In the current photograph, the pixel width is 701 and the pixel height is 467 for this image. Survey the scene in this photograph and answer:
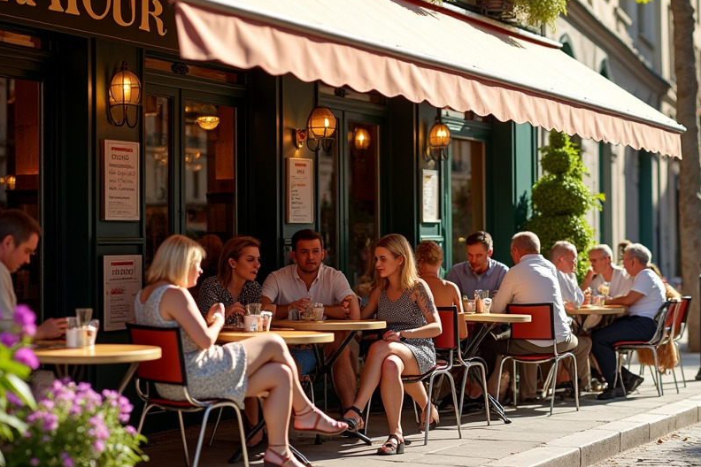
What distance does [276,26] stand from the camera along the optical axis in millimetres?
5923

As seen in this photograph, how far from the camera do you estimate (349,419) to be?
781 centimetres

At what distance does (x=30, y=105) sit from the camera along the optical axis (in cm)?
786

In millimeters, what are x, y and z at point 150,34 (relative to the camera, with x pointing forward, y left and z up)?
(8148, 1391, 1384)

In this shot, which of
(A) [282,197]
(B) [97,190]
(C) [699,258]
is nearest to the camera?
(B) [97,190]

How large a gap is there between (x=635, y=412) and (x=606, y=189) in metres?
11.0

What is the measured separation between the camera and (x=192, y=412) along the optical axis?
8883 millimetres

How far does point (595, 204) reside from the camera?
14.5 metres

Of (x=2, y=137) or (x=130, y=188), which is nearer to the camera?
(x=130, y=188)

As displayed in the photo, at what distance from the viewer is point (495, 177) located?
14442 mm

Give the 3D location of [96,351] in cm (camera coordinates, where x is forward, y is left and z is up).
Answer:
(585, 126, -58)

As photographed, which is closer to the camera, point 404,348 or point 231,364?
point 231,364

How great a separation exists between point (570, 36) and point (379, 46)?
11424 millimetres

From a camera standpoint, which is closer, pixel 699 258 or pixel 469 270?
pixel 469 270

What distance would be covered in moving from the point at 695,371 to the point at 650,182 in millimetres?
12220

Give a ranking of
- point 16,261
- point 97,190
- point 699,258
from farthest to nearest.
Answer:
point 699,258, point 97,190, point 16,261

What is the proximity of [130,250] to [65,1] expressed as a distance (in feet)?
5.90

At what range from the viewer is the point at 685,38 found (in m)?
15.1

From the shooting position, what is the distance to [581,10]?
17.9 metres

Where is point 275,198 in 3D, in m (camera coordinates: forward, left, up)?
(9.73, 0.62, 0.29)

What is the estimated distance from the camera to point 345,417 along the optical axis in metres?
7.81

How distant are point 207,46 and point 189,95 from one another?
377cm

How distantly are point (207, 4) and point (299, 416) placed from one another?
2692 mm
